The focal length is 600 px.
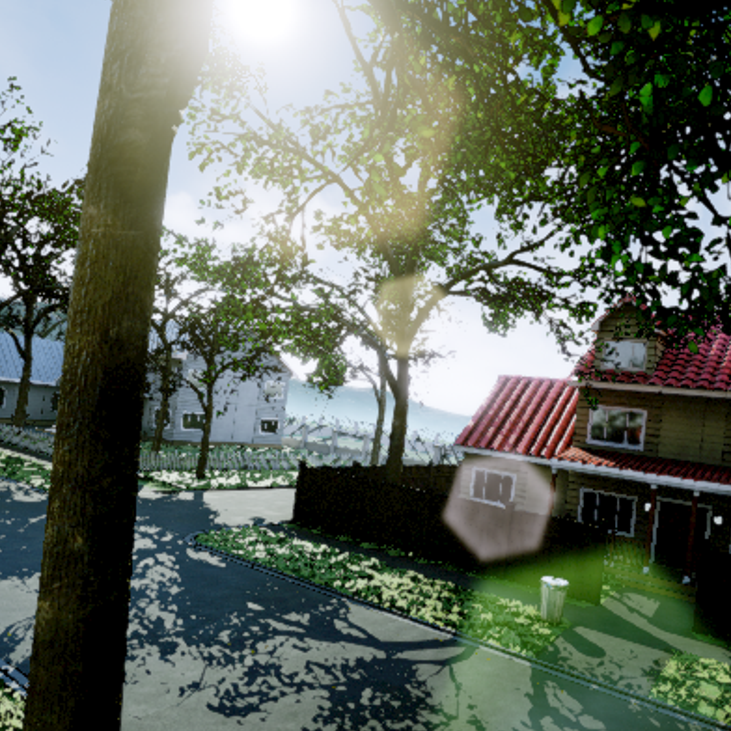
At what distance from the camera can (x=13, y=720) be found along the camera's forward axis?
26.5 ft

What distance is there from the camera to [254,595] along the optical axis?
553 inches

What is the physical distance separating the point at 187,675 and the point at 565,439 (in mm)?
16317

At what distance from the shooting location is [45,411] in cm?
4947

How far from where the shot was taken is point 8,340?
163ft

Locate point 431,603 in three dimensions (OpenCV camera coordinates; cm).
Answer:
(166, 579, 1404)

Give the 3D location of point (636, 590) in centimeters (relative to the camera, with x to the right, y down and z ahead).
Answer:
(803, 666, 1630)

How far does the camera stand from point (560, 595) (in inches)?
519

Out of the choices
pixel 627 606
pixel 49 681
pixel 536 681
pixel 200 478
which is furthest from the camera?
pixel 200 478

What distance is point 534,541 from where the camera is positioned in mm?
16254

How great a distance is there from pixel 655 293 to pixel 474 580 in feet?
39.4

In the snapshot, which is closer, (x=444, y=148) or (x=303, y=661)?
(x=303, y=661)

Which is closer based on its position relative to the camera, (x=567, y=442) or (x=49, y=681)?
(x=49, y=681)

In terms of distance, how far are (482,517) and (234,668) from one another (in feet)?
30.2

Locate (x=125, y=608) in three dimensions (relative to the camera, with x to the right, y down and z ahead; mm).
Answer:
(-1968, 2069, 5250)

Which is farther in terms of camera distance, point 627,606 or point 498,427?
point 498,427

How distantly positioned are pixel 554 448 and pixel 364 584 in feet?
33.4

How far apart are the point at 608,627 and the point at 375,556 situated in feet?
24.4

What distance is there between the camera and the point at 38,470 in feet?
92.4

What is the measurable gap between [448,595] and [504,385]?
45.1 ft

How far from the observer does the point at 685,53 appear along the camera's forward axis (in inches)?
187

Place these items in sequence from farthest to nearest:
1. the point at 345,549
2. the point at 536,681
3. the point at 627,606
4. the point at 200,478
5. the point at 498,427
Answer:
1. the point at 200,478
2. the point at 498,427
3. the point at 345,549
4. the point at 627,606
5. the point at 536,681

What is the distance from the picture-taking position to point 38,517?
19954mm
